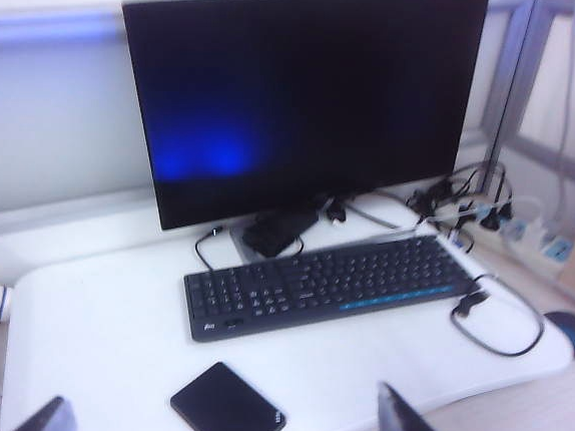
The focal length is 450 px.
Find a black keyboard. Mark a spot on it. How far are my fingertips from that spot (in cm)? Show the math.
Where the fingertips would meet: pixel (223, 403), depth ~ 9.5 cm
Black keyboard: pixel (321, 285), depth ~ 69.3 cm
Ahead = object depth - fingertip depth = 69.3 - 9.5 = 59.8 cm
Right of the fingertips ~ 9.0 cm
Down from the fingertips ~ 6.0 cm
Straight-line distance = sqrt(ahead**2 + right**2 + down**2) = sqrt(59.8**2 + 9.0**2 + 6.0**2) = 60.8 cm
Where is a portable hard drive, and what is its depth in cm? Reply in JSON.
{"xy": [233, 419], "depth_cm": 51.9}
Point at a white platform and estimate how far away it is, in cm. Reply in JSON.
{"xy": [100, 335], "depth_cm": 63.9}
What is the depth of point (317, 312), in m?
0.649
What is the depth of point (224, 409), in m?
0.530
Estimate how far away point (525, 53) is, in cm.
88.8
